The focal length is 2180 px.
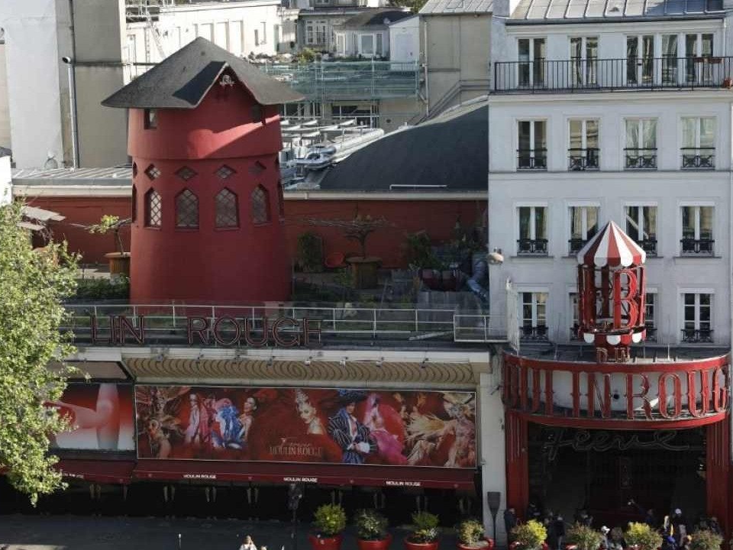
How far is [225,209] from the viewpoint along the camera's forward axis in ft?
222

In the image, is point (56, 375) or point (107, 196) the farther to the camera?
point (107, 196)

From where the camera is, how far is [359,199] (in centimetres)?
7382

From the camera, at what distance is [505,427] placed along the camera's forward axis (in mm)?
63742

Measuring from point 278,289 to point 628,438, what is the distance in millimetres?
12121

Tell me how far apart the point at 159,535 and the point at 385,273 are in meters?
12.8

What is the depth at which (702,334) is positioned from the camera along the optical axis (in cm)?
6262

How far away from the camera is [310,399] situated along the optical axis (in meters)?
65.3

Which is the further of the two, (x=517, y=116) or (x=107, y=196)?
(x=107, y=196)

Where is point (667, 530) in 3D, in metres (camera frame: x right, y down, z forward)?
(8.52, 7.22, 61.80)

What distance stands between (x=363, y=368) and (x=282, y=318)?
9.18 ft

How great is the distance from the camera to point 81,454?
6671 cm

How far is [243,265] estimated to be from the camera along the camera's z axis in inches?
2671

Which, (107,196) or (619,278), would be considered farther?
(107,196)

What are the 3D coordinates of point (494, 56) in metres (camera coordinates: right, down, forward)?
(3.70, -6.32, 63.11)

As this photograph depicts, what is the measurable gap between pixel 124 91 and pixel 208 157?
339cm

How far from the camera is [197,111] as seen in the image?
66.8 m

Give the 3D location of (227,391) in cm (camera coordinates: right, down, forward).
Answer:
(-420, 351, 6577)

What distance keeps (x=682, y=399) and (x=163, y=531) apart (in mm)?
16331

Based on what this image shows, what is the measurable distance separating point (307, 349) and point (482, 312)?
528cm

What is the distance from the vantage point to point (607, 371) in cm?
6068
